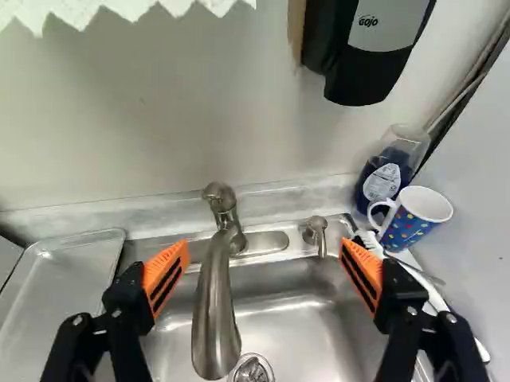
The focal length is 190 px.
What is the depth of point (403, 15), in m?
0.180
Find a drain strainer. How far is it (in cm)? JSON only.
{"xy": [252, 368], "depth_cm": 46.9}
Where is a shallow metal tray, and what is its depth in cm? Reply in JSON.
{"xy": [60, 278], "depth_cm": 41.7}
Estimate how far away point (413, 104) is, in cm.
35.3
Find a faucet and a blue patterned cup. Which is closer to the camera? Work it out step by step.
Faucet: pixel (215, 333), depth ≈ 18.2 cm
Blue patterned cup: pixel (420, 208), depth ≈ 34.9 cm
Compare the depths: 18.2 < 34.9
Closer to the camera: faucet
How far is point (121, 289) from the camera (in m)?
0.111
